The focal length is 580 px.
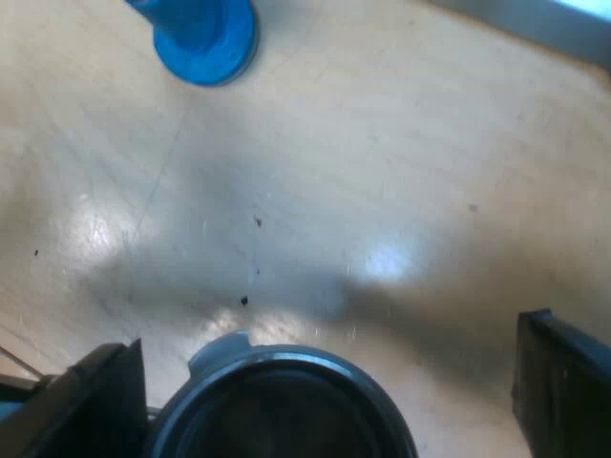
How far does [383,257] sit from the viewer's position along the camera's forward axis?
0.889ft

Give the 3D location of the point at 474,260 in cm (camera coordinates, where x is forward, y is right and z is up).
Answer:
(26.2, 7.2, -0.9)

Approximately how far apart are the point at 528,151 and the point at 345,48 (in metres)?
0.10

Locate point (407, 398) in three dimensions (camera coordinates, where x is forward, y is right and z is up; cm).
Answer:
(26.9, 4.3, -7.3)

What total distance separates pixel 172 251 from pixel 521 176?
0.17 metres

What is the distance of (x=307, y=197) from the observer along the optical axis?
27.9cm

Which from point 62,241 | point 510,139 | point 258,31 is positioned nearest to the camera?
point 510,139

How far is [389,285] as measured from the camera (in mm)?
270

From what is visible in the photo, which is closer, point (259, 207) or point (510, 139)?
point (510, 139)

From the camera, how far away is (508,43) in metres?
0.26

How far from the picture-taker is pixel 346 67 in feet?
0.90

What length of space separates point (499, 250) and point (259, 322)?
0.12 meters

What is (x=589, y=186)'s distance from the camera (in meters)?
0.25

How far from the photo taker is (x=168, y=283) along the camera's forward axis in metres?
0.29

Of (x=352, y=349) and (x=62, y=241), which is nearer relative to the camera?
(x=352, y=349)

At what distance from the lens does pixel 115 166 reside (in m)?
0.30

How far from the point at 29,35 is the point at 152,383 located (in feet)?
0.63

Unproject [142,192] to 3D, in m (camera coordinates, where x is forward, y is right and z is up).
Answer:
(0.297, -0.087, 0.024)

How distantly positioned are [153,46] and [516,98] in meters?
0.18

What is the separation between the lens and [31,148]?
0.31 metres

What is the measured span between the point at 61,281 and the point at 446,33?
0.23m

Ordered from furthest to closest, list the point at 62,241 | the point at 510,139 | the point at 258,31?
the point at 62,241
the point at 258,31
the point at 510,139
